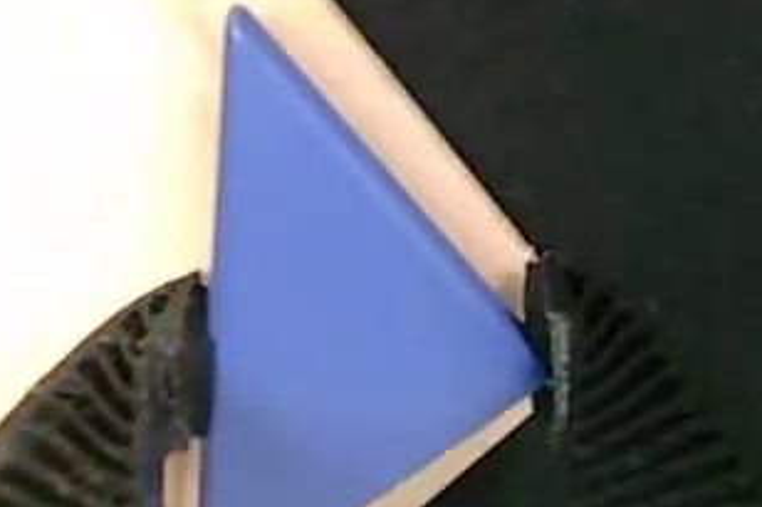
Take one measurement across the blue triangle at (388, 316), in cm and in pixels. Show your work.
Real size ≈ 3.4 cm
Opposite edges: (208, 308), (515, 323)
Apparent size = √((515 − 208)² + (323 − 308)²) = 307 px
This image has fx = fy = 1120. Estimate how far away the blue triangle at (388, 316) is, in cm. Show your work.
Distance from the camera = focal length × real size ÷ apparent size = 1120 × 3.4 ÷ 307 = 12.4 cm
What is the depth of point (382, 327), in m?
0.123
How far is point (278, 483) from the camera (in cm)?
12.7
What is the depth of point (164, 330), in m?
0.116
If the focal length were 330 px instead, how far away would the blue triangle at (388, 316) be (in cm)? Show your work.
Distance from the camera = focal length × real size ÷ apparent size = 330 × 3.4 ÷ 307 = 3.7 cm
